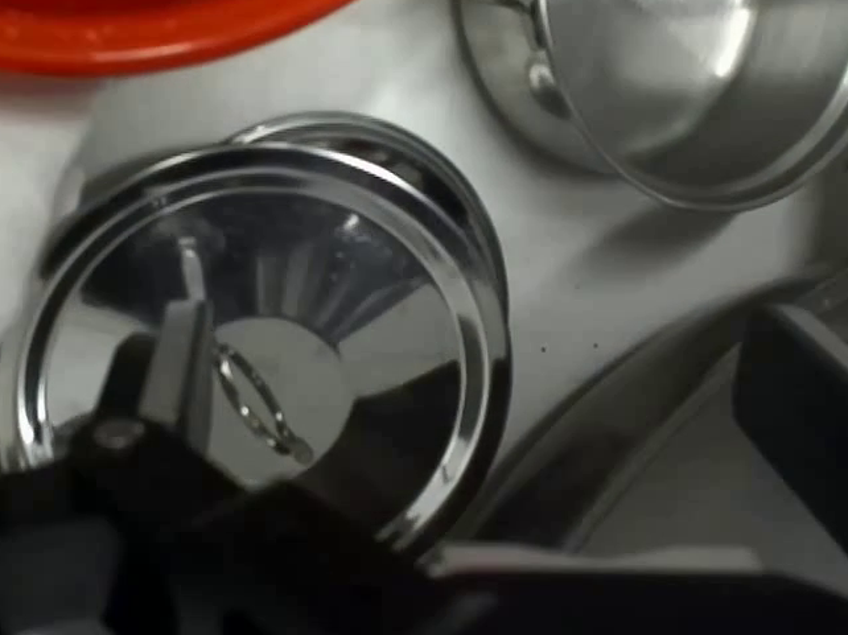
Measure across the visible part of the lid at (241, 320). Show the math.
Actual size ≈ 8.9 cm
Edge pixels: (50, 280), (506, 377)
Size in the image = √((506 - 50)² + (377 - 280)²) = 466 px
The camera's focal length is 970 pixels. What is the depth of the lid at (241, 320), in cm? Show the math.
Depth = focal length · actual size / size in the image = 970 · 8.9 / 466 = 18.5 cm
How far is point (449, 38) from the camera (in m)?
0.209
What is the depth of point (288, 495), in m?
0.099
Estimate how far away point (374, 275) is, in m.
0.188
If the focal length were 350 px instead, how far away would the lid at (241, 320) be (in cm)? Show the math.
Depth = focal length · actual size / size in the image = 350 · 8.9 / 466 = 6.7 cm
